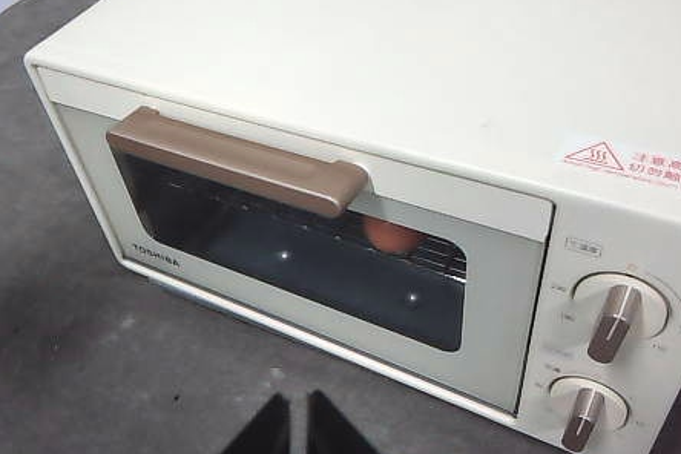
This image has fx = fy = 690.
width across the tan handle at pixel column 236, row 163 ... 1.0in
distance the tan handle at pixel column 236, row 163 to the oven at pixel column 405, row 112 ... 3.2in
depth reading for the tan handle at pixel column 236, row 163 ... 12.8in
